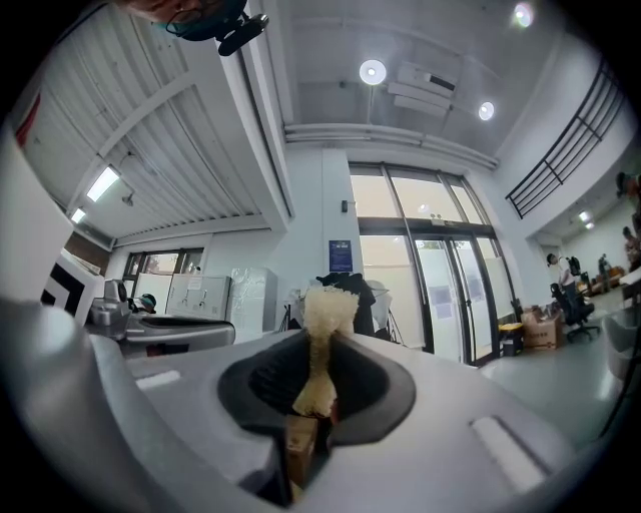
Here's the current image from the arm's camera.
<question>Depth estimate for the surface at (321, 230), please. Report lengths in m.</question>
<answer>2.150 m</answer>
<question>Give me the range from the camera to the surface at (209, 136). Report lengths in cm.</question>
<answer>102.6 cm</answer>
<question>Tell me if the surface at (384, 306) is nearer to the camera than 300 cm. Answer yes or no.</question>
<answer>Yes</answer>
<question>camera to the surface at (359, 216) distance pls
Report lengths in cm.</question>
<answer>255.1 cm</answer>
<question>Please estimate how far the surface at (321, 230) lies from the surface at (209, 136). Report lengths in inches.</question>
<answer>68.8 in</answer>
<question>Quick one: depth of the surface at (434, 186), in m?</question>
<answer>3.043 m</answer>
